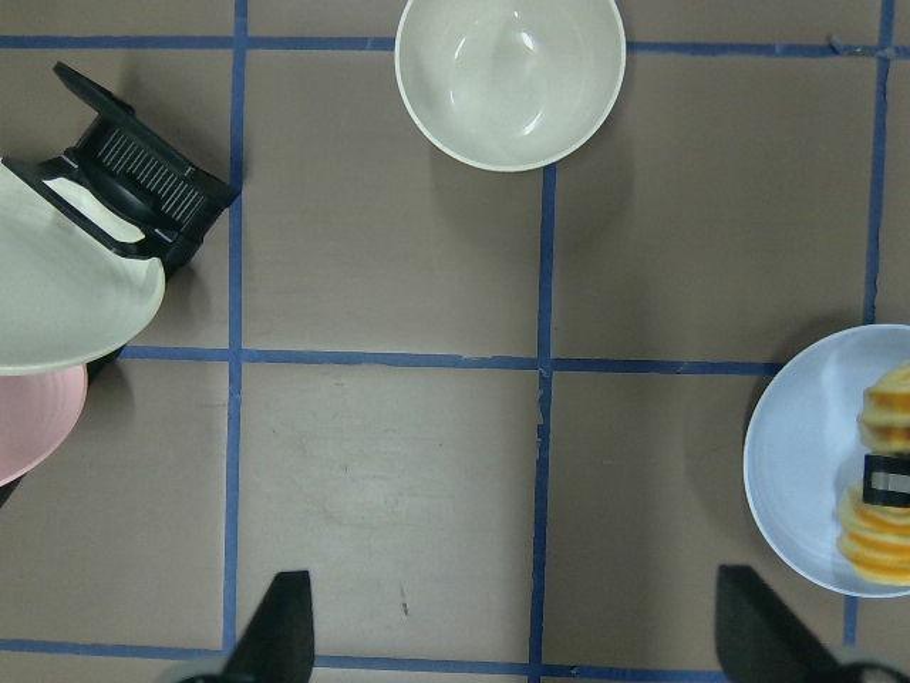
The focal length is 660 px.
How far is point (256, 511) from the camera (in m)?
0.517
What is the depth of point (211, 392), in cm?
51.4
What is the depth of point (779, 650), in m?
0.116
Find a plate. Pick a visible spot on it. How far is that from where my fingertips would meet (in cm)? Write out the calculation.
Where the fingertips would meet: at (510, 580), depth ≈ 16.0 cm
Plate: at (804, 448), depth ≈ 50.1 cm
Ahead = object depth - fingertip depth = 50.1 - 16.0 = 34.1 cm
Right of the fingertips ≈ 25.0 cm
Down from the fingertips ≈ 2.2 cm
Distance = sqrt(ahead^2 + right^2 + down^2) = sqrt(34.1^2 + 25.0^2 + 2.2^2) = 42.3 cm
